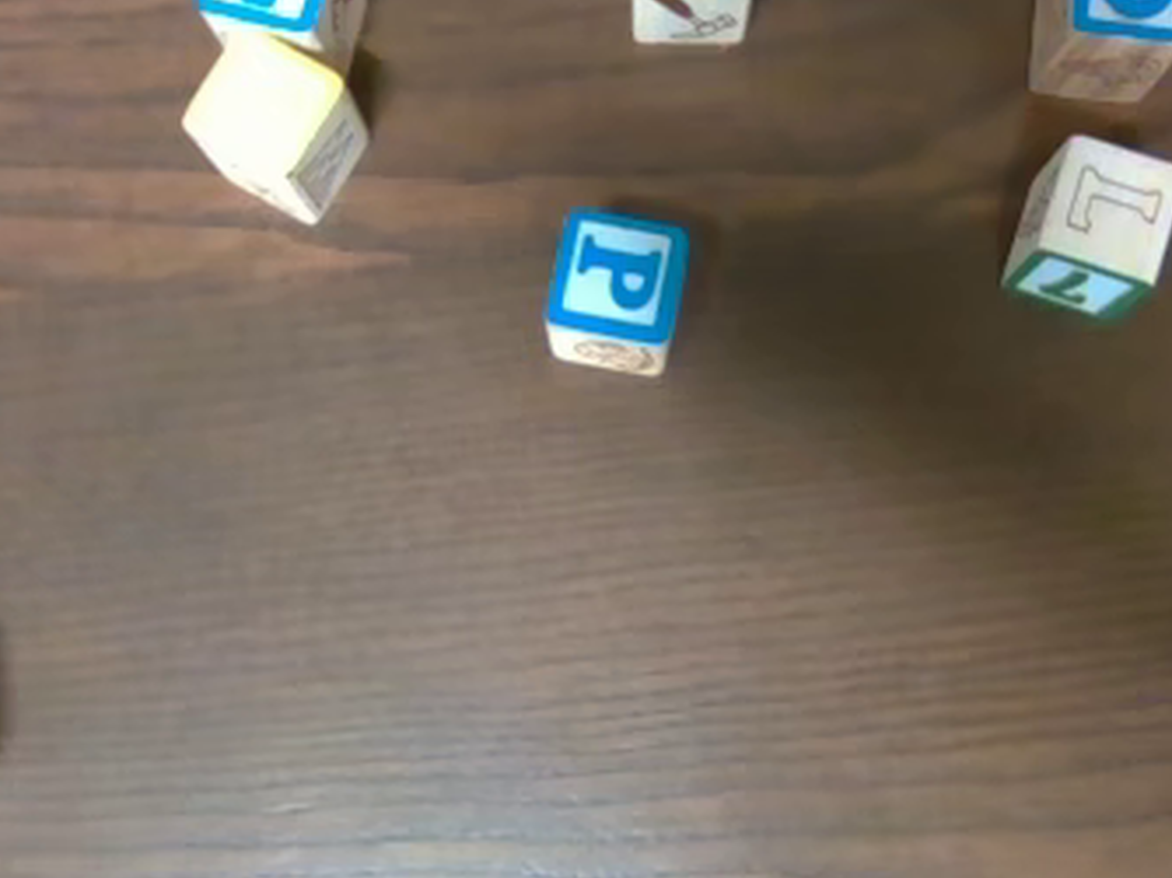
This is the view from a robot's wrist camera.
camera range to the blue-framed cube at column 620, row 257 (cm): 27.3
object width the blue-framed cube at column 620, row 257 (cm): 3.0
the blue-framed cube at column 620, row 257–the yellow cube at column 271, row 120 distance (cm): 9.2
